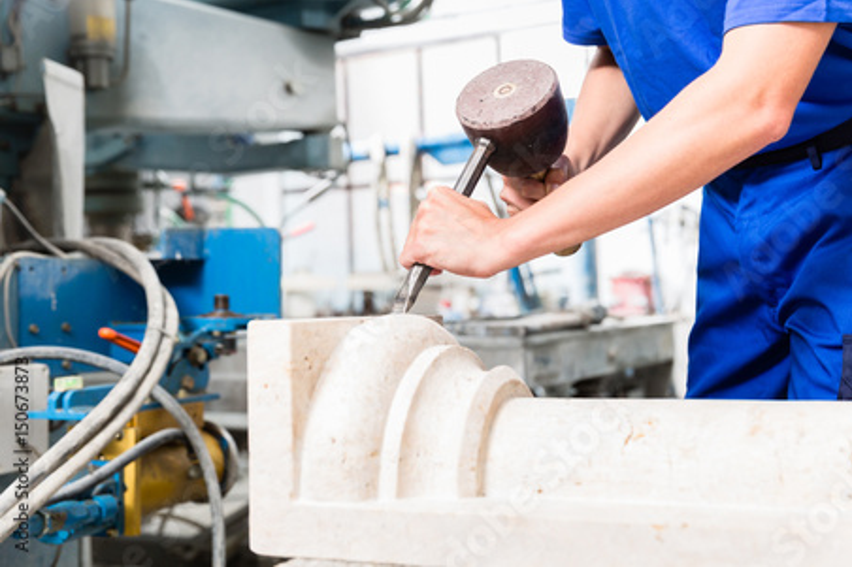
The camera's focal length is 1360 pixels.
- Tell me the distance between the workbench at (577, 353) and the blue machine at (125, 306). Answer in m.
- 1.510 m
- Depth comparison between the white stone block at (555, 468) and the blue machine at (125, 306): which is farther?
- The blue machine
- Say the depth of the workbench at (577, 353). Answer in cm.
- 361.2 cm
